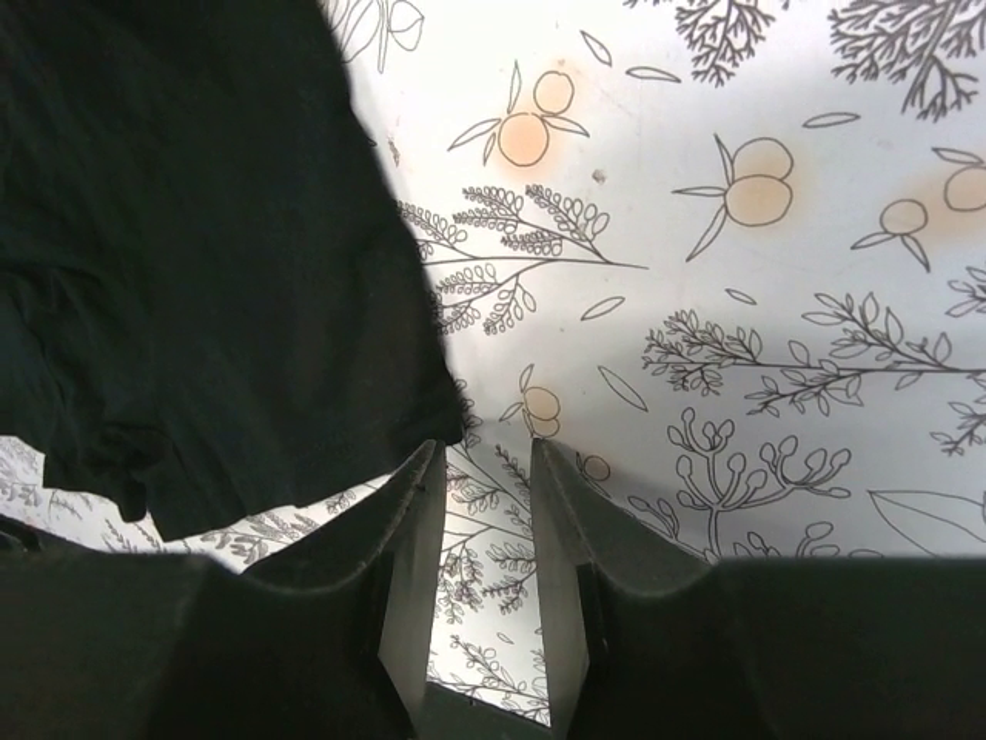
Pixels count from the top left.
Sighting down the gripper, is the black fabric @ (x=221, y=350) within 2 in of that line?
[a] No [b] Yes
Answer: a
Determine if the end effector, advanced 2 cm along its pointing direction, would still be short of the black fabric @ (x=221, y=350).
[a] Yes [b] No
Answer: a
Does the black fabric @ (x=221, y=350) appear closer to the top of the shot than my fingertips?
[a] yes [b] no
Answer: a
